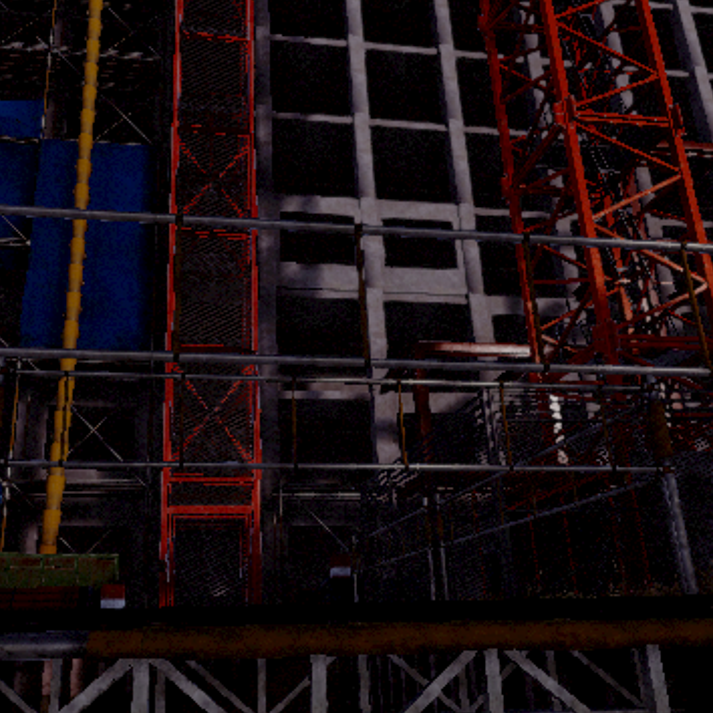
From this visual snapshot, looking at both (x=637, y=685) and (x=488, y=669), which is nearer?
(x=488, y=669)

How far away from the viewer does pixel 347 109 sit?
3283 cm

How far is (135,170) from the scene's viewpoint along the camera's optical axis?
22.2 metres

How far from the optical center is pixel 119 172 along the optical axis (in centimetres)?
2205

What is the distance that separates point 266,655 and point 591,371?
1437 millimetres

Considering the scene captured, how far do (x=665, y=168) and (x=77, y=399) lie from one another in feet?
56.8

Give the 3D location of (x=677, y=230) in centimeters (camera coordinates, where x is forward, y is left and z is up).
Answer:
(3021, -1321, 501)

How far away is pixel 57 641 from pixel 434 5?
3405 cm

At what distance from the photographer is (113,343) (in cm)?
1959

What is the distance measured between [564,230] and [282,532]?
54.9 ft

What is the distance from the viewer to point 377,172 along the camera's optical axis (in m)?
30.9

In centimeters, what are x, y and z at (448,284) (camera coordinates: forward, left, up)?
(2582, -329, 254)

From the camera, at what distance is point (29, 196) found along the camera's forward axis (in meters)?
21.4

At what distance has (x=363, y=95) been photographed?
28276mm

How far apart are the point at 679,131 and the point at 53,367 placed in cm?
1772

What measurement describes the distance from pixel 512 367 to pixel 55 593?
472 inches

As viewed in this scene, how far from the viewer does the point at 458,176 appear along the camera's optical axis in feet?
91.2

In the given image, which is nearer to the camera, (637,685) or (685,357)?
(637,685)

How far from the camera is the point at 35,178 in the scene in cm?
2120

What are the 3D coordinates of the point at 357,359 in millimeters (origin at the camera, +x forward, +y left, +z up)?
(2130, 10, -22)

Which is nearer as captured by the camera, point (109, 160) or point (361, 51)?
point (109, 160)

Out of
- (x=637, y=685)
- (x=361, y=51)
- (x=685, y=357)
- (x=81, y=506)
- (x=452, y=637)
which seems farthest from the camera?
(x=361, y=51)

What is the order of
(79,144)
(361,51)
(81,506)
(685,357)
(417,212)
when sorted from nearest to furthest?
(685,357) < (81,506) < (79,144) < (417,212) < (361,51)
